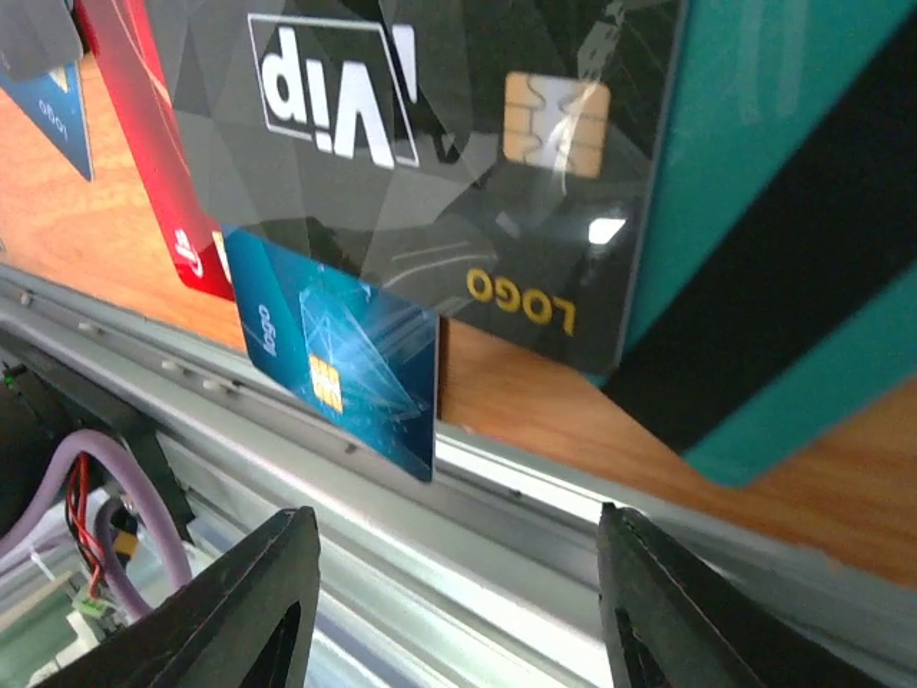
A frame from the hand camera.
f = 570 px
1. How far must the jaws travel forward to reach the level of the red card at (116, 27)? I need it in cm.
4.1 cm
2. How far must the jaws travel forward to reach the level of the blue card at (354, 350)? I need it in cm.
1.4 cm
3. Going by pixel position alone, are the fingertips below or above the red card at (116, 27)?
below
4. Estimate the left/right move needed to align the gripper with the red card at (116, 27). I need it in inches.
2.4 in to the left
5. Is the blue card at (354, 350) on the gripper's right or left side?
left
